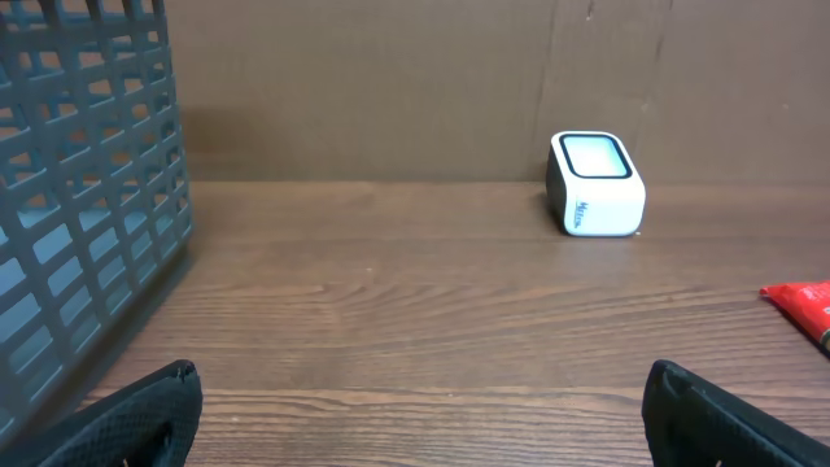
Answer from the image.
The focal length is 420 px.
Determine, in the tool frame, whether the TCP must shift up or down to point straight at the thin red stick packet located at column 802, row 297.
down
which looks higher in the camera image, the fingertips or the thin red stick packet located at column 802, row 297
the thin red stick packet located at column 802, row 297
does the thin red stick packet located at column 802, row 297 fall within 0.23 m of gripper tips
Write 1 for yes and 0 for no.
0
